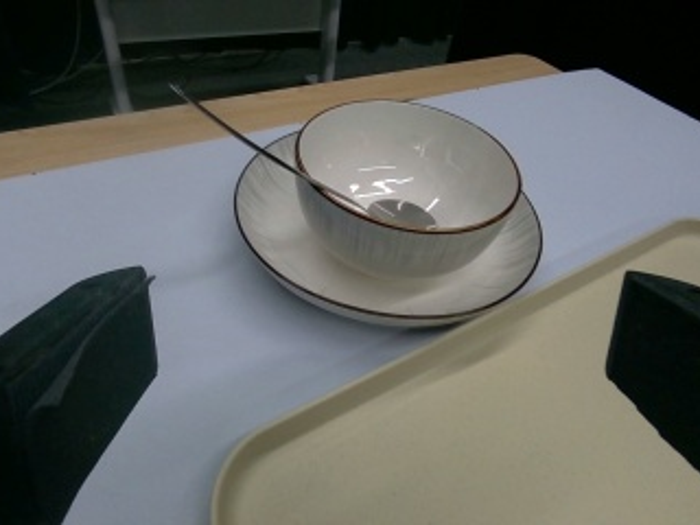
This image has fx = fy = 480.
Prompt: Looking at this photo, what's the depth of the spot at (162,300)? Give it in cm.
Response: Approx. 25.0cm.

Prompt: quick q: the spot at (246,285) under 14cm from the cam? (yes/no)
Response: No.

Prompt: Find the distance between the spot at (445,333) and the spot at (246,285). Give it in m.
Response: Approx. 0.113m.

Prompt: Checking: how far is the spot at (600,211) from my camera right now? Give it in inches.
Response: Approx. 14.1in.

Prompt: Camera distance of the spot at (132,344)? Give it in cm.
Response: Approx. 8.0cm.

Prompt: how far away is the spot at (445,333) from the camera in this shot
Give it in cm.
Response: Approx. 25.9cm.

